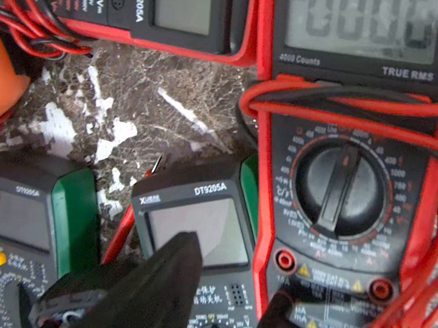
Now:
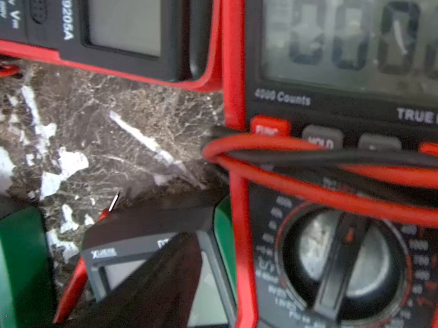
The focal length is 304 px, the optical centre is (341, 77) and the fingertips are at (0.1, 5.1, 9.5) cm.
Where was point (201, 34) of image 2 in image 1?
[240, 17]
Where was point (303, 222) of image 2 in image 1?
[311, 158]
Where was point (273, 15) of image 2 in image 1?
out of view
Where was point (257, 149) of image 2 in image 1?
[281, 90]
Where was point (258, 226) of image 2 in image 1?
[277, 161]
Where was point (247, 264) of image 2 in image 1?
[267, 190]
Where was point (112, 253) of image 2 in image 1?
[157, 199]
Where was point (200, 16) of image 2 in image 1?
[240, 3]
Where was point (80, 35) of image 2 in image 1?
[148, 18]
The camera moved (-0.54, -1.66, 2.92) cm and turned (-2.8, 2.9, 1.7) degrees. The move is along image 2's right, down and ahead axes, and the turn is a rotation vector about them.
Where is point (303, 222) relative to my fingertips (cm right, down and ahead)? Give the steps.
Match in image 1: (311, 158)
Lens distortion: small
Without the rotation = (311, 158) rotated by (2.8, -2.9, -1.7) degrees = (298, 144)
Shift in y = 144 - 222 = -78 px
Pixels from centre = 144 - 77 = 67 px
Depth = (focal length * move down - pixels from centre * move ahead) / shift = (304 * (-1.66) - 67 * 2.92) / (-78) = (-504.64 - 195.64) / (-78) = -700.28 / (-78) = 9.0 cm
Right of the camera: about -1.1 cm
Down from the camera: about 4.0 cm
Offset = (right, down, depth) - fingertips = (-1.1, 4.0, 9.0) - (0.1, 5.1, 9.5) = (-1.2, -1.1, -0.5) cm
Is that point where the fingertips would close? maybe
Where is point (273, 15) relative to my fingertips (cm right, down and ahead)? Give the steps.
Match in image 1: out of view, so can't triangulate
Depth by eye: about 8.1 cm
Right of the camera: about -1.8 cm
Down from the camera: about -1.5 cm
Offset = (right, down, depth) - fingertips = (-1.8, -1.5, 8.1) - (0.1, 5.1, 9.5) = (-1.9, -6.6, -1.4) cm
Is that point where the fingertips would close? no
